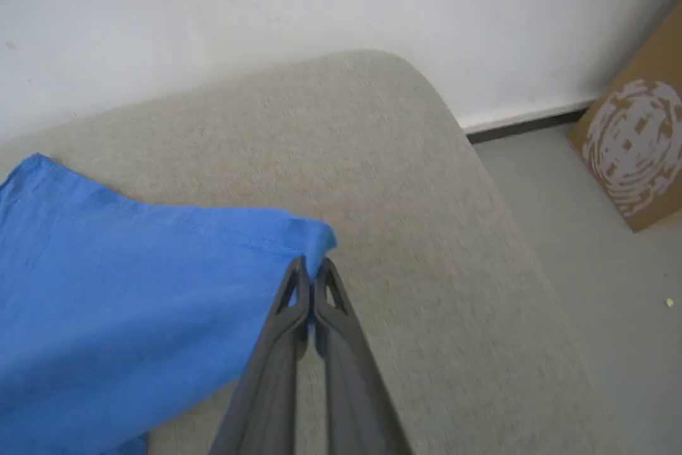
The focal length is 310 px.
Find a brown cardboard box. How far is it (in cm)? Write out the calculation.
Location: (648, 145)
Edge pixels: (643, 43), (643, 229)
Size in pixels = 229 - 43 = 186 px
Actual size ≈ 31.5 cm
Distance from the camera = focal length × actual size / size in pixels = 310 × 31.5 / 186 = 52.5 cm
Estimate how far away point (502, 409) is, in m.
0.181
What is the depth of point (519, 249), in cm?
22.8
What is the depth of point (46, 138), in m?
0.323
